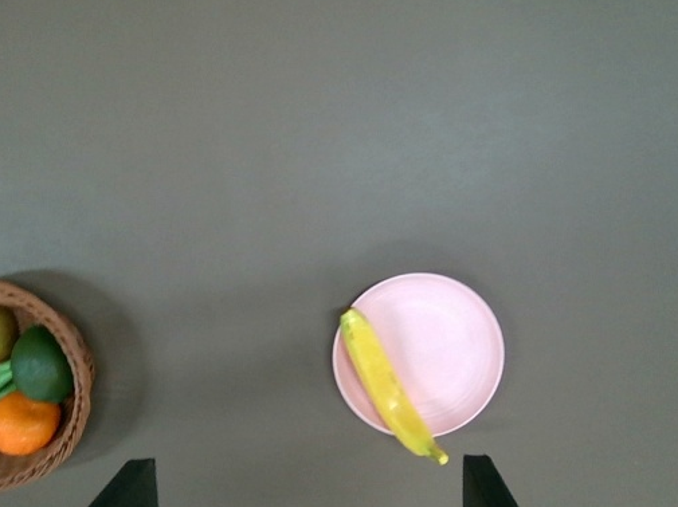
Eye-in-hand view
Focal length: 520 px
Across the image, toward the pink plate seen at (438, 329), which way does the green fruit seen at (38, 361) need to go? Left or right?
Right
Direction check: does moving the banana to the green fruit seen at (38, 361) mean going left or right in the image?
Left
